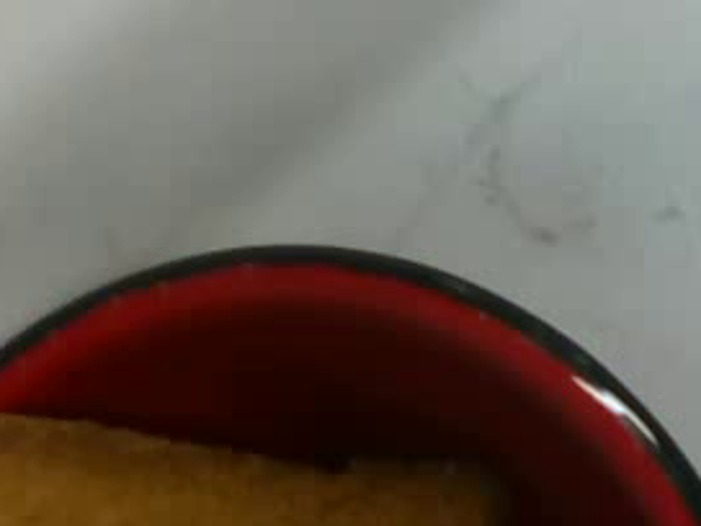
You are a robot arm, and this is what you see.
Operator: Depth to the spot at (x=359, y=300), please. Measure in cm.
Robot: 24 cm
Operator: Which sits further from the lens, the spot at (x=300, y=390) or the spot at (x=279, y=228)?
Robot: The spot at (x=279, y=228)
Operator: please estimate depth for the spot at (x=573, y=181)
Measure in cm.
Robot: 29 cm
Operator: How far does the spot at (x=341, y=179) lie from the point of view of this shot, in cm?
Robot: 31 cm
